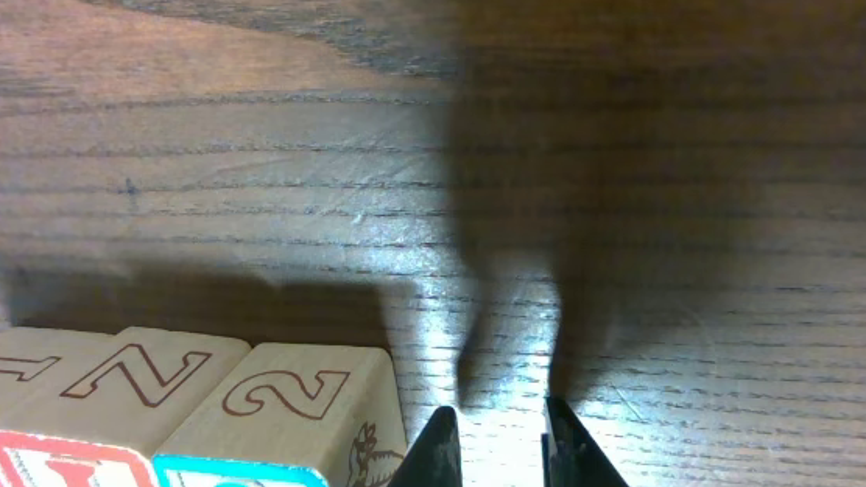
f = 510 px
For alignment with the block near (278, 462), would you move the gripper left or right?
Left
